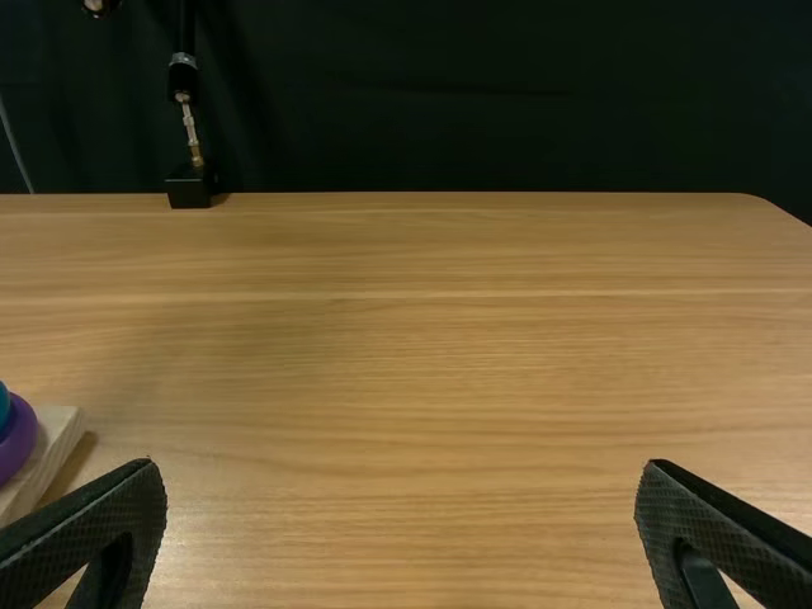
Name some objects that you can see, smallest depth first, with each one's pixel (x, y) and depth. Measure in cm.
light wooden board: [60, 429], 27.0 cm
light wooden board: [401, 400], 31.8 cm

